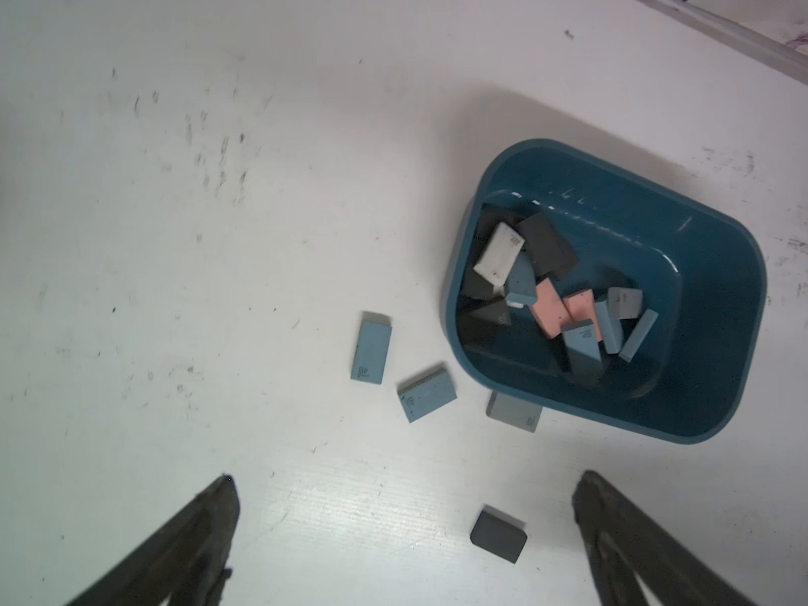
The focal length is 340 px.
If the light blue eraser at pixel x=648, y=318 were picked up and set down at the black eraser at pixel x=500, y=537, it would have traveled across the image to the left.
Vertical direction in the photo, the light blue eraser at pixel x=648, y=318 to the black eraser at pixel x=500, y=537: down.
